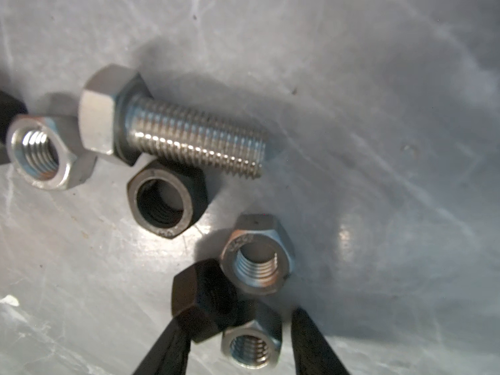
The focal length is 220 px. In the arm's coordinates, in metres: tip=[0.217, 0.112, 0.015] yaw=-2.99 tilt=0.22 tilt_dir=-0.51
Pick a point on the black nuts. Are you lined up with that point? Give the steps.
Black nuts: pixel (194, 193)
Spot straight below the gripper: (238, 322)
Offset right in the picture ≈ -0.013 m
Offset up in the picture ≈ 0.056 m
Picture right, in the arm's axes = (cos(yaw), sin(yaw)) = (cos(-2.99), sin(-2.99)) = (-0.989, -0.151)
Picture up, in the arm's axes = (-sin(yaw), cos(yaw)) = (0.151, -0.989)
Move = offset right × picture right + offset up × picture up = -0.013 × (-0.989, -0.151) + 0.056 × (0.151, -0.989) = (0.021, -0.053) m
Target = tip + move = (0.217, 0.112) + (0.021, -0.053) = (0.238, 0.059) m
Distance to move = √(0.021² + (-0.053)²) = 0.057 m
Lined up (within 0.02 m)? 0.057 ≥ 0.02, so no
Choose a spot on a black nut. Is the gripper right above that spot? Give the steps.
Black nut: pixel (201, 300)
Spot straight below the gripper: (238, 322)
Offset right in the picture ≈ -0.010 m
Offset up in the picture ≈ 0.021 m
Picture right, in the arm's axes = (cos(yaw), sin(yaw)) = (cos(-2.99), sin(-2.99)) = (-0.989, -0.151)
Picture up, in the arm's axes = (-sin(yaw), cos(yaw)) = (0.151, -0.989)
Move = offset right × picture right + offset up × picture up = -0.010 × (-0.989, -0.151) + 0.021 × (0.151, -0.989) = (0.013, -0.019) m
Target = tip + move = (0.217, 0.112) + (0.013, -0.019) = (0.230, 0.093) m
Distance to move = √(0.013² + (-0.019)²) = 0.023 m
Lined up (within 0.02 m)? 0.023 ≥ 0.02, so no
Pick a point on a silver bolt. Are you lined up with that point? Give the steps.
Silver bolt: pixel (191, 138)
Spot straight below the gripper: (238, 322)
Offset right in the picture ≈ -0.011 m
Offset up in the picture ≈ 0.072 m
Picture right, in the arm's axes = (cos(yaw), sin(yaw)) = (cos(-2.99), sin(-2.99)) = (-0.989, -0.151)
Picture up, in the arm's axes = (-sin(yaw), cos(yaw)) = (0.151, -0.989)
Move = offset right × picture right + offset up × picture up = -0.011 × (-0.989, -0.151) + 0.072 × (0.151, -0.989) = (0.022, -0.070) m
Target = tip + move = (0.217, 0.112) + (0.022, -0.070) = (0.239, 0.042) m
Distance to move = √(0.022² + (-0.070)²) = 0.073 m
Lined up (within 0.02 m)? 0.073 ≥ 0.02, so no
